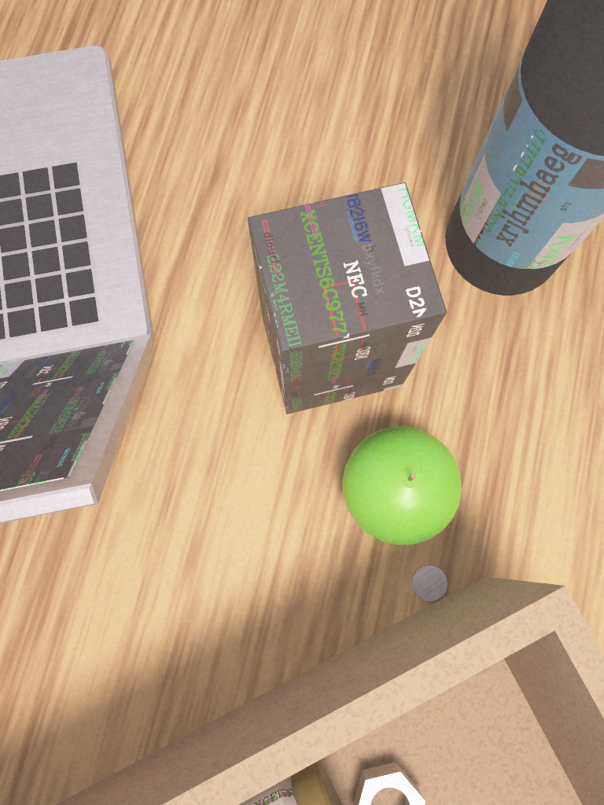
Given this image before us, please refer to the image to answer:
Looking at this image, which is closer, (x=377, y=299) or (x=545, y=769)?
(x=377, y=299)

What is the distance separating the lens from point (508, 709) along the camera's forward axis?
0.362 meters

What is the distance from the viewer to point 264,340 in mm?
413

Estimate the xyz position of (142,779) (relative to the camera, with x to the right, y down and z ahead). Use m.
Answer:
(-0.074, 0.176, 0.306)

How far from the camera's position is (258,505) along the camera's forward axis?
39.0cm

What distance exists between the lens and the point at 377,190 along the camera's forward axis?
29.5 cm

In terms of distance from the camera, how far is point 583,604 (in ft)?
1.240

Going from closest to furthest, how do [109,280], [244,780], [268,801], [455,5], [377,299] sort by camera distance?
[244,780] < [377,299] < [268,801] < [109,280] < [455,5]

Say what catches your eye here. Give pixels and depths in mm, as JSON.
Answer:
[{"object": "box", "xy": [344, 295], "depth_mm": 283}]

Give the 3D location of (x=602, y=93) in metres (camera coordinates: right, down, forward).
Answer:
(0.112, -0.116, 0.245)

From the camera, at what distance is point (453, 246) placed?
41.4cm

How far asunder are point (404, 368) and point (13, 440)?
0.201 metres

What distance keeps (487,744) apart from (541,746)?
0.097ft

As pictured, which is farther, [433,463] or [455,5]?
[455,5]

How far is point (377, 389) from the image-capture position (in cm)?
39.7

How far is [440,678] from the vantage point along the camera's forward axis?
0.256 m

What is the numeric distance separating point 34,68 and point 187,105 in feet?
0.342

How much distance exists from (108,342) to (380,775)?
0.285m
